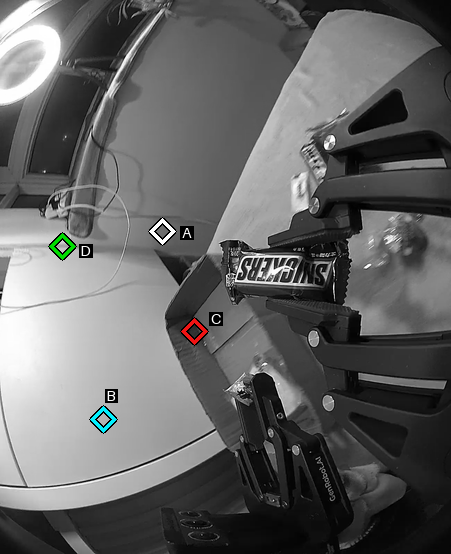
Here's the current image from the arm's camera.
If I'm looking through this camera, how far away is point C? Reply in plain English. It's about 14.3 inches away.
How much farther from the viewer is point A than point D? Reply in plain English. Around 8.1 inches deeper.
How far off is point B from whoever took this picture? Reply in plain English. Depth: 9.7 inches.
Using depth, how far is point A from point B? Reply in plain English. Looks like 24.8 inches.
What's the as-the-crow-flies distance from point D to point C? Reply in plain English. Roughly 20.5 inches.
